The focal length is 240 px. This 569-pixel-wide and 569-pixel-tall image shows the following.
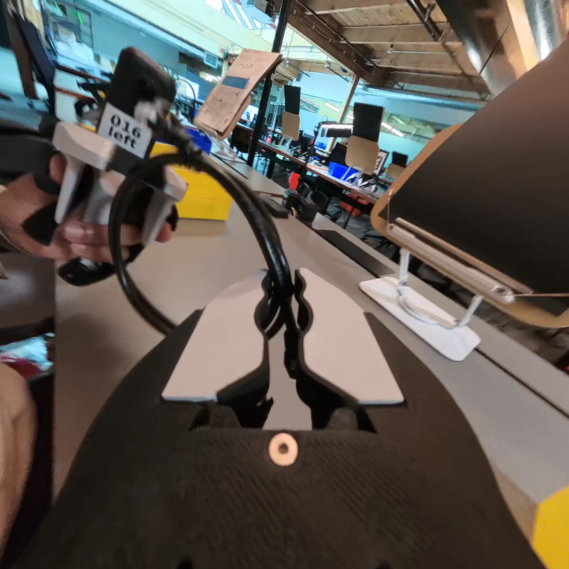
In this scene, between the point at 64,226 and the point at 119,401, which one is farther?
the point at 64,226

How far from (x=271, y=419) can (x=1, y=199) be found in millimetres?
305

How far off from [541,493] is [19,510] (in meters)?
0.47

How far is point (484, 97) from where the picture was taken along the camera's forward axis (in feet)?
16.39

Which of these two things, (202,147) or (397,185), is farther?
(202,147)

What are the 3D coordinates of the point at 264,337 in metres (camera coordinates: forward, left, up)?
(0.084, 0.007, -0.019)

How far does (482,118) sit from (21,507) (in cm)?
72.5

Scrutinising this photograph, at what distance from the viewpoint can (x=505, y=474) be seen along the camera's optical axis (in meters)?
0.26

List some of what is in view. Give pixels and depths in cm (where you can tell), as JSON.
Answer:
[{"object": "white stand", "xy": [431, 323], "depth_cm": 47.4}, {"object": "cable", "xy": [265, 228]}, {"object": "black plug", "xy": [291, 354]}]

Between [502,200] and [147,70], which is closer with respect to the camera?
[147,70]

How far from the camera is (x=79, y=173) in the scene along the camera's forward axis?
0.456 feet

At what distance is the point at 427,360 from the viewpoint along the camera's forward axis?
0.38 metres

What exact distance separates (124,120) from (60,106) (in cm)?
124.2

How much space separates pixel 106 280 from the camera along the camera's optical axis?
30.9cm

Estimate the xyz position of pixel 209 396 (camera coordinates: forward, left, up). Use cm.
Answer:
(6.4, 2.0, -3.0)

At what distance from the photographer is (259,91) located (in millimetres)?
4998

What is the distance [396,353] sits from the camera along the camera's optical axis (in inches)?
3.08

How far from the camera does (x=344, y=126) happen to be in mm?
2110
